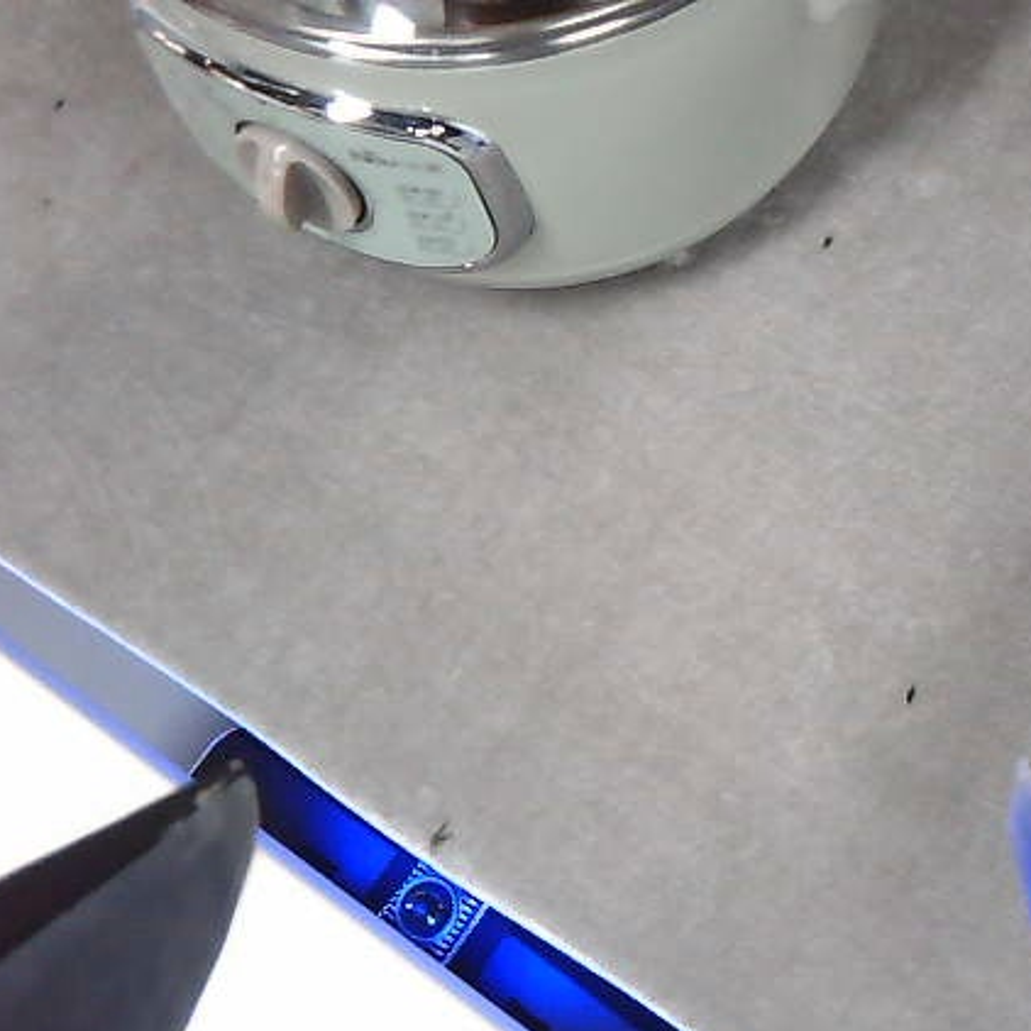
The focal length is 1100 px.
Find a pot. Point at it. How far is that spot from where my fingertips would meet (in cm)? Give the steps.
Where the fingertips would meet: at (665, 847), depth ≈ 12.3 cm
Pot: at (568, 172), depth ≈ 31.7 cm
Ahead = object depth − fingertip depth = 31.7 − 12.3 = 19.4 cm
Right of the fingertips ≈ -2.7 cm
Down from the fingertips ≈ -14.8 cm
Total distance = √(ahead² + right² + down²) = √(19.4² + (-2.7)² + (-14.8)²) = 24.5 cm
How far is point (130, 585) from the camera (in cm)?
39.0
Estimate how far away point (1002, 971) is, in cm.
34.7
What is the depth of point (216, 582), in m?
0.389
